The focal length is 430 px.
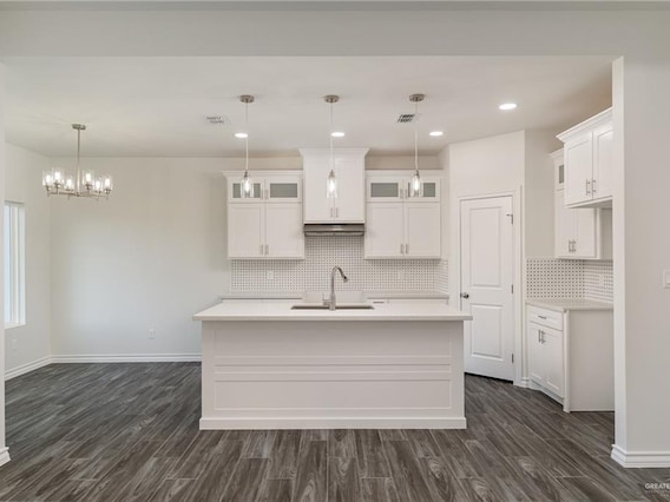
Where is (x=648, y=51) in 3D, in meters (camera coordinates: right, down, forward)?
(2.14, -1.37, 2.96)

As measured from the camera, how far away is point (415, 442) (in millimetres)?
3281

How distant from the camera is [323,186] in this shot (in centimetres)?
554

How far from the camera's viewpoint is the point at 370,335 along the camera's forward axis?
141 inches

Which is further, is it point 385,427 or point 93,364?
point 93,364

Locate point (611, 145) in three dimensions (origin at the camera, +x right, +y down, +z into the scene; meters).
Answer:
(2.14, -0.82, 3.36)

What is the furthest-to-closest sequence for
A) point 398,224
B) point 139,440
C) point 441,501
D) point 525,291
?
point 398,224 → point 525,291 → point 139,440 → point 441,501

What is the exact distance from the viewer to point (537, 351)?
445 cm

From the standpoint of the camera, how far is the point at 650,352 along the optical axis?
291cm

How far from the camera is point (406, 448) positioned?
318 cm

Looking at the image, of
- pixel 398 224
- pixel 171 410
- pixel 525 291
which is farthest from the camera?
pixel 398 224

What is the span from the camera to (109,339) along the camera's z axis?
5.91 meters

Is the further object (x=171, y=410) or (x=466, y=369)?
(x=466, y=369)

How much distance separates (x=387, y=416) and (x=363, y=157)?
10.7ft

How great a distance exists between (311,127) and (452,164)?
189 centimetres

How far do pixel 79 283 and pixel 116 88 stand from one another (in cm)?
340

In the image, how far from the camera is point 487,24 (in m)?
2.96

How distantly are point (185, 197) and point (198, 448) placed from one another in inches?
146

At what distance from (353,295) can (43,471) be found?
2704mm

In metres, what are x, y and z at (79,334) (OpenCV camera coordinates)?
(-3.48, 1.13, 5.89)

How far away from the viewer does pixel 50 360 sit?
19.2 ft

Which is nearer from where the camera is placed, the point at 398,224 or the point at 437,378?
the point at 437,378

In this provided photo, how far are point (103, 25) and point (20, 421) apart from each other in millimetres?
3356
